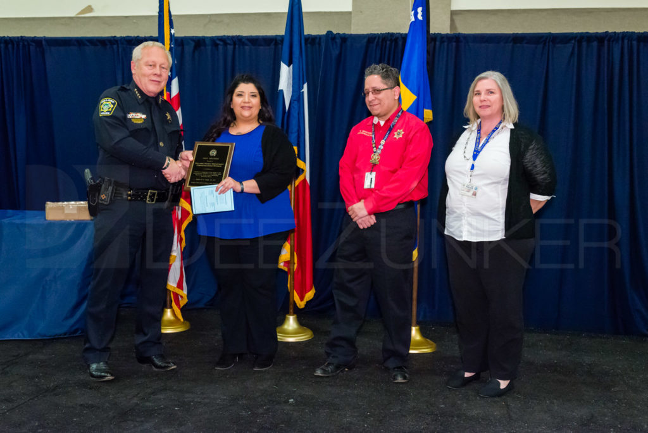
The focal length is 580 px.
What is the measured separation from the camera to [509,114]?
103 inches

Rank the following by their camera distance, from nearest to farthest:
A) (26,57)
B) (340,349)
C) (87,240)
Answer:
(340,349) < (87,240) < (26,57)

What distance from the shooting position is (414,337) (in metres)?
3.67

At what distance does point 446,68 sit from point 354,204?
180 cm

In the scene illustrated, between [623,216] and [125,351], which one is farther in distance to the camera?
[623,216]

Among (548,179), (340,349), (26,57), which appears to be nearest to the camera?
(548,179)

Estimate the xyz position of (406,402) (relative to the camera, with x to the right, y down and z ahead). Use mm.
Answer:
(385, 869, 2701)

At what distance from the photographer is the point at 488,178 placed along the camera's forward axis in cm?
260

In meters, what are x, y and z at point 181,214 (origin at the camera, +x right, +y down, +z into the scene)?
(-0.98, -0.01, 4.02)

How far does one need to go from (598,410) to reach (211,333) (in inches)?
93.9

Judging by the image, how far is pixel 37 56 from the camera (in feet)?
15.4

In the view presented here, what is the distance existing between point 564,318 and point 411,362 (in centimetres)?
155

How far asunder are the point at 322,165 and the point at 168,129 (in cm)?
167

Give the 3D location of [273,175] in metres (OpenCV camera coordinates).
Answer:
(-0.26, -0.21, 2.95)

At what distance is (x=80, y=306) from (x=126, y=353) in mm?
569

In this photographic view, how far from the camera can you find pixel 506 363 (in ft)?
8.96

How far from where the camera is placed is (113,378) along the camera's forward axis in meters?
2.92

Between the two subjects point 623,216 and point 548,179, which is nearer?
point 548,179

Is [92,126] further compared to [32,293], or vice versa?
[92,126]

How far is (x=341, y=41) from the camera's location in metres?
4.36

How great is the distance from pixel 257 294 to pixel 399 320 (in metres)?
0.76

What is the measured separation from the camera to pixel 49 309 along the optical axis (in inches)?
143

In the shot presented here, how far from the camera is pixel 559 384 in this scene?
2992mm
